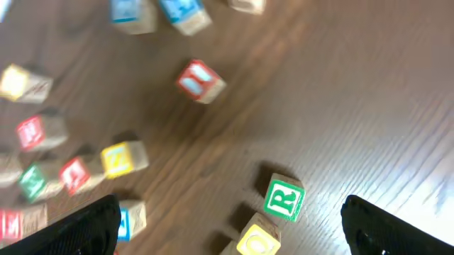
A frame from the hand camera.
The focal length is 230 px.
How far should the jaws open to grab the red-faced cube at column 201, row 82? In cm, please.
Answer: 4.0
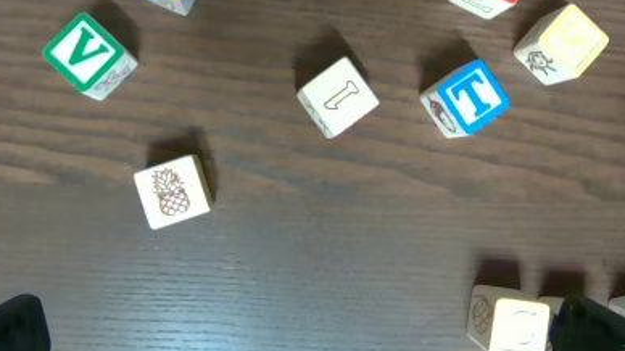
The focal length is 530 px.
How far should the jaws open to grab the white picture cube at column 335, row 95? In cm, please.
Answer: 3.2
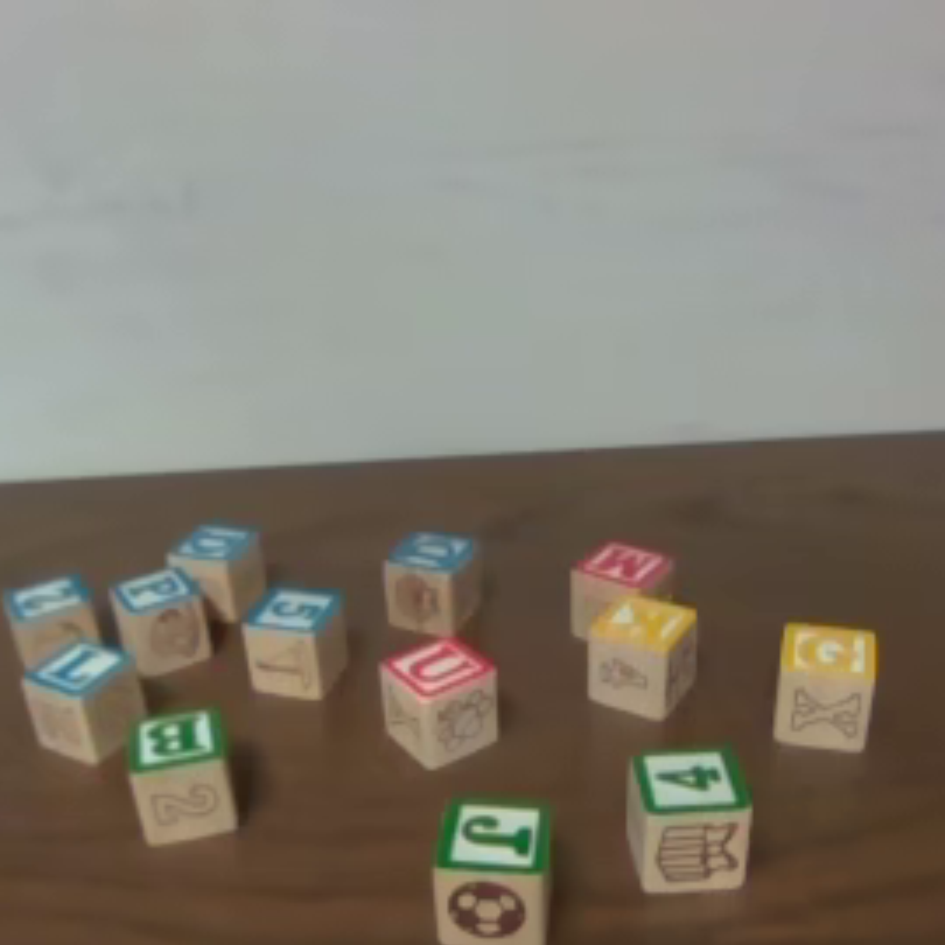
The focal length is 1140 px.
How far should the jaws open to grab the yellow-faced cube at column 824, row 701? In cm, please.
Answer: 2.9
